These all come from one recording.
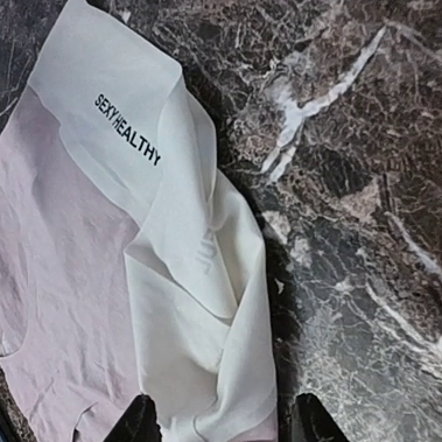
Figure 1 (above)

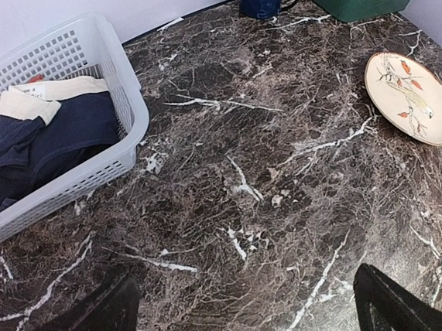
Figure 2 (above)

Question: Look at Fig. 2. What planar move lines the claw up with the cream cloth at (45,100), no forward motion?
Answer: 0.276 m left; 0.025 m up

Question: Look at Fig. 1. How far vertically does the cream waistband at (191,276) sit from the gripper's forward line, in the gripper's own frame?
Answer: 0.004 m up

